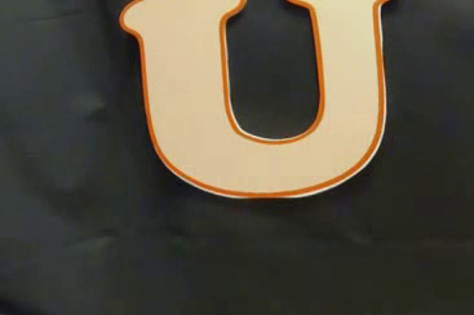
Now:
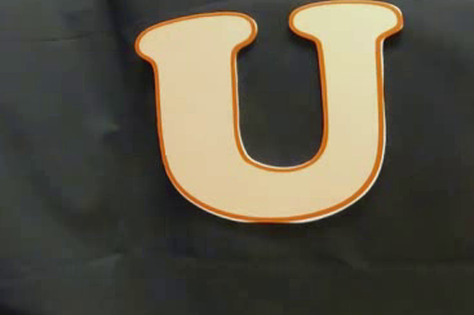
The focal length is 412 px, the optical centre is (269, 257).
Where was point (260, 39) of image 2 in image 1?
[250, 7]
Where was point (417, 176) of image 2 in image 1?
[421, 147]
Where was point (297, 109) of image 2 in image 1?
[291, 78]
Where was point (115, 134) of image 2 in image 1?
[101, 112]
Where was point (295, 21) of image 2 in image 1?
out of view
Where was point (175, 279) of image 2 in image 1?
[167, 261]
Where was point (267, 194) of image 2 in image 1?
[261, 168]
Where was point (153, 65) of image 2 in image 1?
[138, 38]
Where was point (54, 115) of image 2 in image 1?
[37, 94]
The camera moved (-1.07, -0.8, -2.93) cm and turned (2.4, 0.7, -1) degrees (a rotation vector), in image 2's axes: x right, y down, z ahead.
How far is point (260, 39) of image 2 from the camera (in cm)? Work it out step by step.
In image 1: (250, 7)
Lens distortion: too large to triangulate
Depth: about 42.2 cm
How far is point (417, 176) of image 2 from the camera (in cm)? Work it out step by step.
In image 1: (421, 147)
Lens distortion: too large to triangulate
Depth: about 45.9 cm
